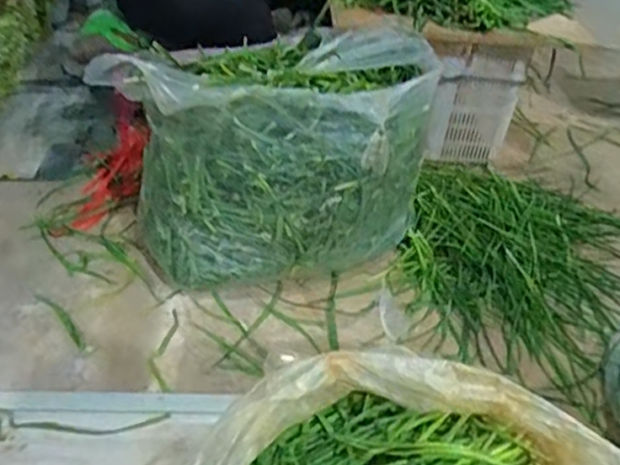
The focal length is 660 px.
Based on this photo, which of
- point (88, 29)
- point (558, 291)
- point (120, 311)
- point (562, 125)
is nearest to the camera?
point (120, 311)

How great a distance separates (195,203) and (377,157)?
325 mm

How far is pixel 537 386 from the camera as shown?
3.608ft

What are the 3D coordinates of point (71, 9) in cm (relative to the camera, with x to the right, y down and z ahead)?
(-65.6, -61.2, 181.1)

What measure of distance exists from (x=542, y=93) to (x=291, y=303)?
4.467 feet

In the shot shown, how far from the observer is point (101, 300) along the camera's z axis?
1159 mm

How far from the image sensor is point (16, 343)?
41.95 inches

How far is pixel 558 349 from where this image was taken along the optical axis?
3.853ft

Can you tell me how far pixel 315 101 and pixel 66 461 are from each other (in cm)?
65.5

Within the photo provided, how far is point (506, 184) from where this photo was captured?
4.922 ft

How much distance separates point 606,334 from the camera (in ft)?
4.008

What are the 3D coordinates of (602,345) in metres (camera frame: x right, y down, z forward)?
(0.528, 0.204, 1.189)

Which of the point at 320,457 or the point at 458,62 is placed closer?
the point at 320,457

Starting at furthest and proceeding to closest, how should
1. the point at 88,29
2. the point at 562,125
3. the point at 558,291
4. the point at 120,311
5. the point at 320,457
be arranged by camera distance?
the point at 562,125 > the point at 88,29 > the point at 558,291 > the point at 120,311 > the point at 320,457

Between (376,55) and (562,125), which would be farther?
(562,125)

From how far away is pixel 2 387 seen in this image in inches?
40.04

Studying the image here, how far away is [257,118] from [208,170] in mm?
129

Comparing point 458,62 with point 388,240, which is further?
point 458,62

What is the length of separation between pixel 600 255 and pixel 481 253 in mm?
289

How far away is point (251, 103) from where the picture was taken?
1.052 meters

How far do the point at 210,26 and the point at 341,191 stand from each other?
1.803 feet

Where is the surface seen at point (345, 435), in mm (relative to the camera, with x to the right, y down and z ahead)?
(48, 273, 889)

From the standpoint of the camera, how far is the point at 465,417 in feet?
3.060
